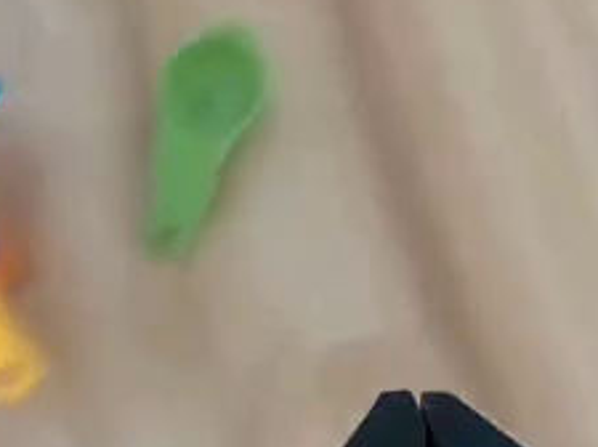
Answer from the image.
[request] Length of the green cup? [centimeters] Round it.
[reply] Around 13 centimeters.
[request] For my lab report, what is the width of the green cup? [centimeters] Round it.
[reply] Around 5 centimeters.
